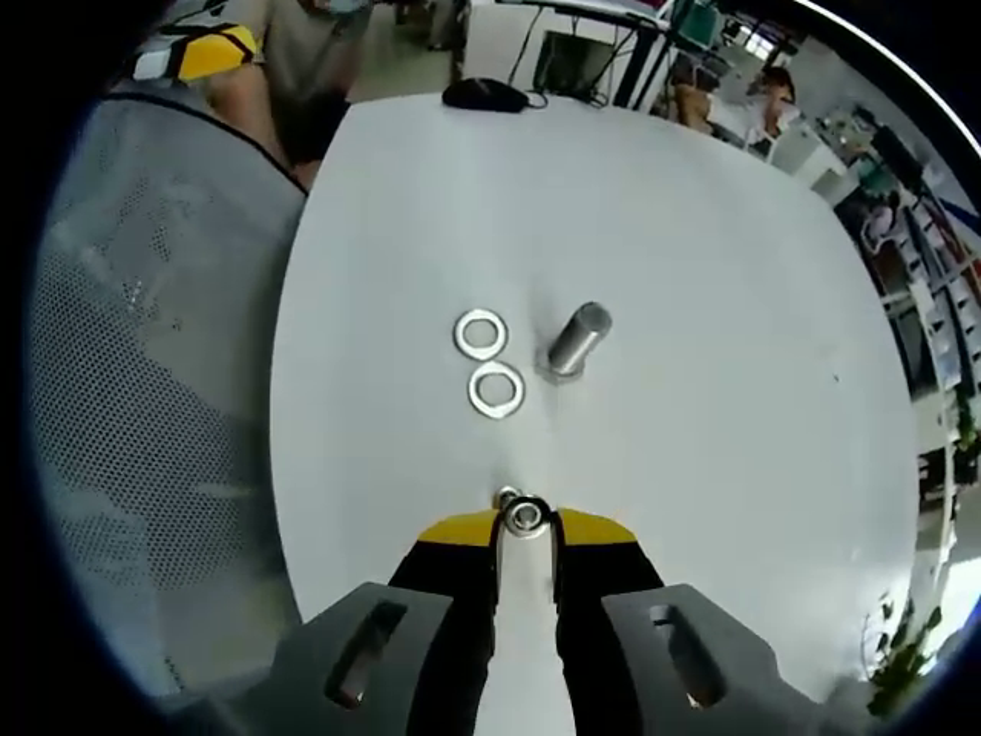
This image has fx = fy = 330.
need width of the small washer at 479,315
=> I'd put it at 3.6 centimetres.
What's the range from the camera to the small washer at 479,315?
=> The camera is 21.7 centimetres from the small washer at 479,315.
